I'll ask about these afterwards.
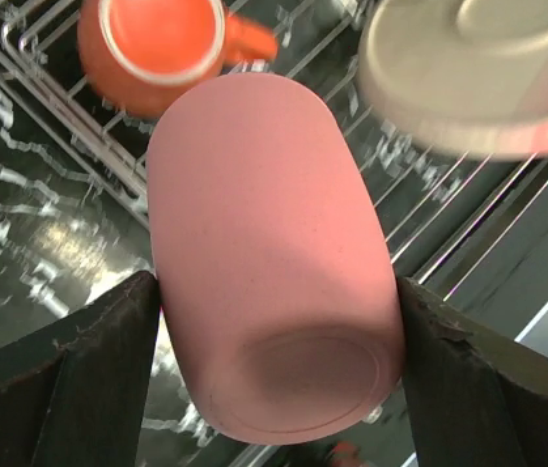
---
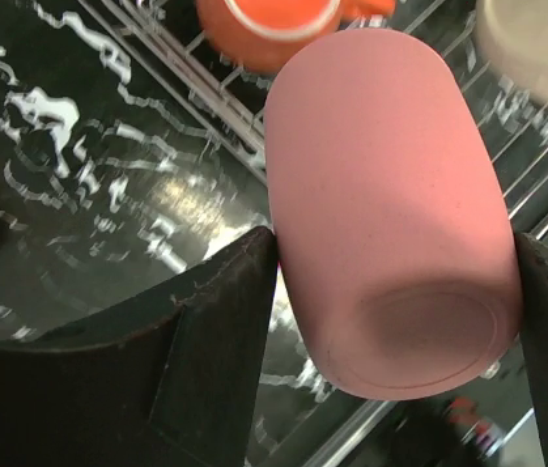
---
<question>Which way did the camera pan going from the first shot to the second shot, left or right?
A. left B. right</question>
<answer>A. left</answer>
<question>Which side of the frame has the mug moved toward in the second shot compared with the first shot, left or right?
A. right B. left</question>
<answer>A. right</answer>
